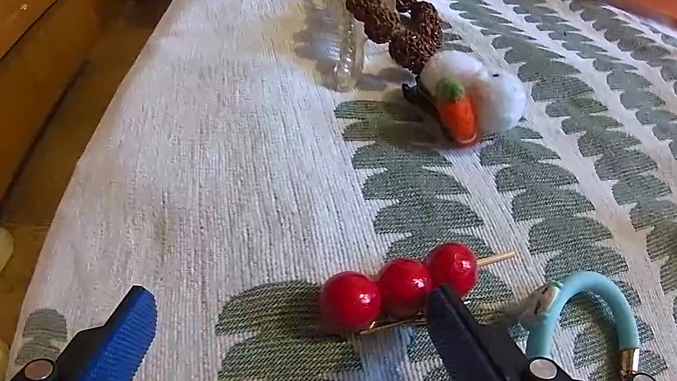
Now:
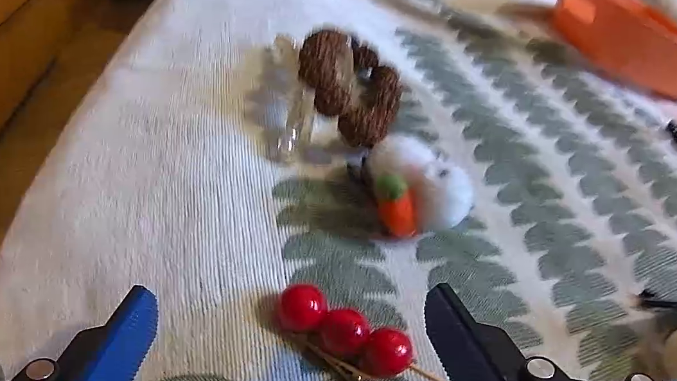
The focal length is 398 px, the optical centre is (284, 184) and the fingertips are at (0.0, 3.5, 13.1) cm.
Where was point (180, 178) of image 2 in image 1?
[242, 109]
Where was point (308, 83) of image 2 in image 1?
[356, 13]
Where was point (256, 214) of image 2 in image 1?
[322, 131]
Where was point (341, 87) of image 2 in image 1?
[388, 12]
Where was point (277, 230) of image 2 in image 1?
[344, 143]
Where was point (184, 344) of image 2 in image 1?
[262, 254]
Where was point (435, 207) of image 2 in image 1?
[493, 106]
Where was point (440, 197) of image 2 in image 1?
[497, 95]
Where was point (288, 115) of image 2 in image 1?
[339, 47]
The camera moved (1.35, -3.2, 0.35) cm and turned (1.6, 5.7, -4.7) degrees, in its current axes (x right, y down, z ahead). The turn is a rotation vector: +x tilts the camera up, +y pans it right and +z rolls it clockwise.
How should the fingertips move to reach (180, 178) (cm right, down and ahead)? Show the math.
Same point in image 1: (242, 109)
Lens distortion: small
Corrected for the turn = (242, 109) rotated by (-1.6, -5.7, 4.7) degrees = (208, 115)
Disparity in y = 115 - 178 = -63 px
Pixels from centre = 115 - 184 = -69 px
Depth = (focal length * move down - pixels from centre * move ahead) / disparity = (398 * (-3.2) - (-69) * 0.35) / (-63) = (-1273.6 - (-24.15)) / (-63) = -1249.45 / (-63) = 19.8 cm
Right of the camera = (x - centre x) * depth / focal length = (180 - 284) * 19.8 / 398 = -5.2 cm
Down from the camera = (y - centre y) * depth / focal length = (178 - 184) * 19.8 / 398 = -0.3 cm
Offset = (right, down, depth) - fingertips = (-5.2, -0.3, 19.8) - (0.0, 3.5, 13.1) = (-5.2, -3.8, 6.7) cm
Between the fingers? no
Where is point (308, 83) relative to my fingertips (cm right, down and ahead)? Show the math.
Same point in image 1: (356, 13)
Lens distortion: too large to triangulate
Depth ~ 19.6 cm
Right of the camera = (x - centre x) * depth / focal length = (308 - 284) * 19.6 / 398 = 1.2 cm
Down from the camera = (y - centre y) * depth / focal length = (83 - 184) * 19.6 / 398 = -5.0 cm
Offset = (right, down, depth) - fingertips = (1.2, -5.0, 19.6) - (0.0, 3.5, 13.1) = (1.2, -8.5, 6.5) cm
Between the fingers? no
